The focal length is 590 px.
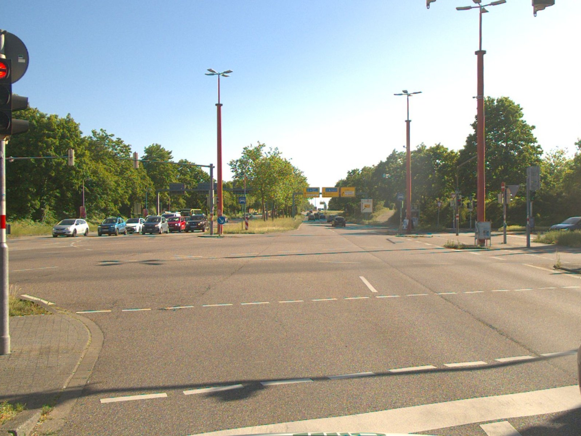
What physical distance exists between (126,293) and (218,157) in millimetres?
36675

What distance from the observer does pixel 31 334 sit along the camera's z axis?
8.01 m

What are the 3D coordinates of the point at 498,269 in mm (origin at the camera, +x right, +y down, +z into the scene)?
(6308, 1473, 17616)

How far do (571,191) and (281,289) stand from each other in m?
65.8

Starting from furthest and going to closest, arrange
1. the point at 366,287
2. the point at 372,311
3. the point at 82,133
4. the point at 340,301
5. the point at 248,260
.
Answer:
the point at 82,133
the point at 248,260
the point at 366,287
the point at 340,301
the point at 372,311

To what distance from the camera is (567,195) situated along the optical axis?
67018mm

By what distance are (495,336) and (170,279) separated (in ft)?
29.1

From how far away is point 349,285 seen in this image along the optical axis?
43.4 feet

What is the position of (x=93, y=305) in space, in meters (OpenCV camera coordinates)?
(-3.50, 1.48, 10.52)

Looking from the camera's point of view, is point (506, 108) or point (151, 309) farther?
point (506, 108)

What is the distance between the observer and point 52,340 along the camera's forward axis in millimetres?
7556

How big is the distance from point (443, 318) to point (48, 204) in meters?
66.4

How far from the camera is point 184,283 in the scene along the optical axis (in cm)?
1353

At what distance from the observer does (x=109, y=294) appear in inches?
468

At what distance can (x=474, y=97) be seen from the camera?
1249 inches

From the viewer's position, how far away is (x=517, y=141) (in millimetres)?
62727

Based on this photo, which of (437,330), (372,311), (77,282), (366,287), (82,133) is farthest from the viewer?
(82,133)

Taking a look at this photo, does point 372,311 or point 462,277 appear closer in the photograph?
point 372,311

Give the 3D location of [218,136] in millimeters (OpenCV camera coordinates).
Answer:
(-5901, -6338, 48005)

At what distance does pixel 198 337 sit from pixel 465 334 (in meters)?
3.60

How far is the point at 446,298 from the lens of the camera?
1148cm

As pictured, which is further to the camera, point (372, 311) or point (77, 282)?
point (77, 282)

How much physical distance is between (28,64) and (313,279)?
350 inches
